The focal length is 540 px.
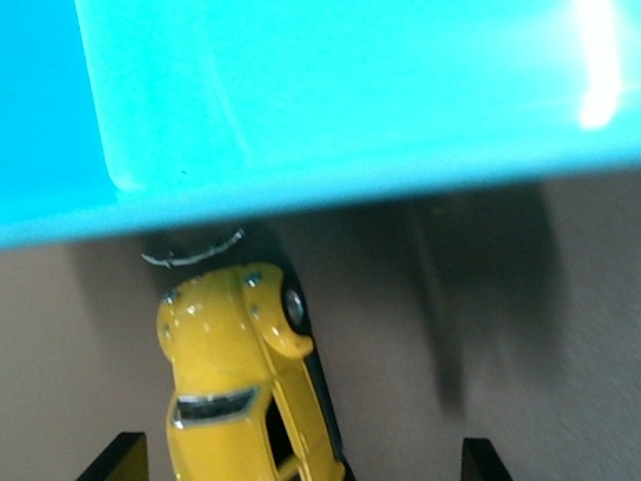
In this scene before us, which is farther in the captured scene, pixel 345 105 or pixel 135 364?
pixel 135 364

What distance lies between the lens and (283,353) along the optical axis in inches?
6.50

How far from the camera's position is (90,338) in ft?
0.692

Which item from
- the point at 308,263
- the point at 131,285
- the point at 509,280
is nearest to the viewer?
the point at 509,280

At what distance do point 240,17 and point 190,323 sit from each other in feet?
0.320

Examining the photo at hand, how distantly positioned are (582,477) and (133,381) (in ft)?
0.528

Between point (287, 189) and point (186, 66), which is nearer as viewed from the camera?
point (287, 189)

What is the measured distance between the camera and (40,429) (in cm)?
22.8

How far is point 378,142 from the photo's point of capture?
16.1 cm

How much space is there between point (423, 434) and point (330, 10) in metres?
0.135

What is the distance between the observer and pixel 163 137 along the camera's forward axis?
18.6 cm

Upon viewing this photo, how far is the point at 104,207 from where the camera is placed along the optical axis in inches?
6.98

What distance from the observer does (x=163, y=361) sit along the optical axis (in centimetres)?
20.1

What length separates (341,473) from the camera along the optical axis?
173 mm

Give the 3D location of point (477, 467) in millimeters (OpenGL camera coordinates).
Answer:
(39, -57, -129)

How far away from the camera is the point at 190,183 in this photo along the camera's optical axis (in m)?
0.186

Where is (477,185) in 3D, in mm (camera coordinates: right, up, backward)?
(45, 16, -153)

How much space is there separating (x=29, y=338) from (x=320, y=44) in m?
0.167

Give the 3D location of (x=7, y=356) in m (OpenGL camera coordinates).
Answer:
(-0.133, -0.049, -0.228)

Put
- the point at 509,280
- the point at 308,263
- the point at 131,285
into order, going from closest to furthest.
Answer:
the point at 509,280
the point at 308,263
the point at 131,285

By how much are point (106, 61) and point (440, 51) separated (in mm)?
113

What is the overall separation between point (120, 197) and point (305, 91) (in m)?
0.075
